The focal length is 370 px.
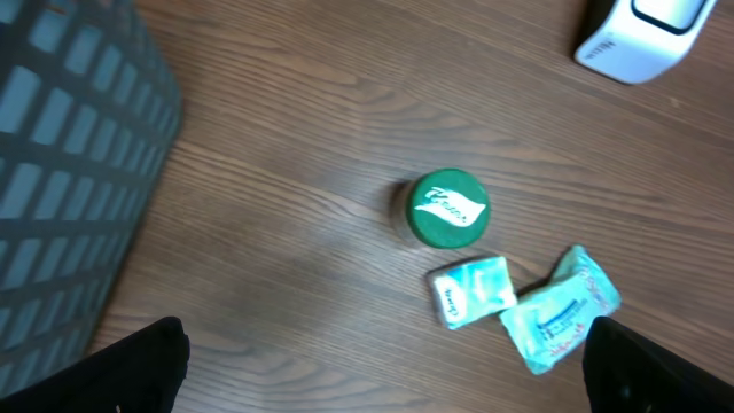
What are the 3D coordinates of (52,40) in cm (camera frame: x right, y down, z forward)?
(-13.2, -7.0, 15.4)

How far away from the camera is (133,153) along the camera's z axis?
25.7cm

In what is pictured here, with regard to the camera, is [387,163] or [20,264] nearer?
[20,264]

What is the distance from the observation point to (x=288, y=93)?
37.3cm

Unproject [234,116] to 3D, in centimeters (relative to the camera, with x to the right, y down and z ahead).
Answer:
(-13.1, -8.9, 36.4)

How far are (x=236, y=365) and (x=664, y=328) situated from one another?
1.506ft

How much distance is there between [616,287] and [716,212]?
0.518 feet

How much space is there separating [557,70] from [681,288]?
0.284 m

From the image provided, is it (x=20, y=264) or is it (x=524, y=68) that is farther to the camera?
(x=524, y=68)

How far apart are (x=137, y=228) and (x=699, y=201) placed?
0.607 metres

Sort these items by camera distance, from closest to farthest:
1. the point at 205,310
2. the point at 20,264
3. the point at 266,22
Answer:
the point at 20,264, the point at 205,310, the point at 266,22

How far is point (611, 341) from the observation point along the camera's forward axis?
3.32 inches

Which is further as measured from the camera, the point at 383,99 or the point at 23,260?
the point at 383,99

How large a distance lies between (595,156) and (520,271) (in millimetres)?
158

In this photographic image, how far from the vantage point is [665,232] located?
42.0cm

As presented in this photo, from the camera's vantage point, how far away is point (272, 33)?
0.375 metres

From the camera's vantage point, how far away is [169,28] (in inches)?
14.25

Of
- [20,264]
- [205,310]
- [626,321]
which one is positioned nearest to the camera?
[20,264]

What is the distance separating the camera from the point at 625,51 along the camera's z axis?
37.8 centimetres

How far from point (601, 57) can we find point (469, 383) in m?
0.372

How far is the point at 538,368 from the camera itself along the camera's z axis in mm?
371

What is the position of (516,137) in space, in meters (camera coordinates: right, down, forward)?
(0.161, -0.077, 0.403)

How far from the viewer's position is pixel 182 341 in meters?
0.094
